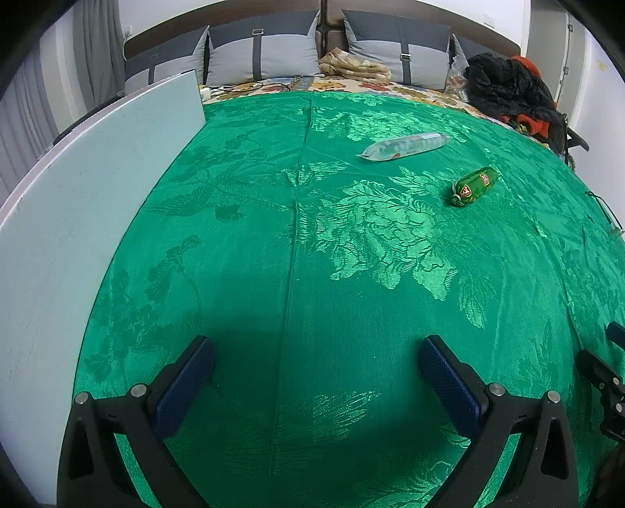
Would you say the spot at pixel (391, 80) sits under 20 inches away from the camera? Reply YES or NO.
NO
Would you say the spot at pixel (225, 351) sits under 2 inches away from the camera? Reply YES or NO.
NO
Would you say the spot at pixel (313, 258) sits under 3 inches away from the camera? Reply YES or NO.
NO
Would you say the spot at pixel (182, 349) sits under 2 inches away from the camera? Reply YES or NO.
NO
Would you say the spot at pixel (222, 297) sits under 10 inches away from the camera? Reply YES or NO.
YES
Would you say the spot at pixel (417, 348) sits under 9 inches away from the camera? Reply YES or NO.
YES
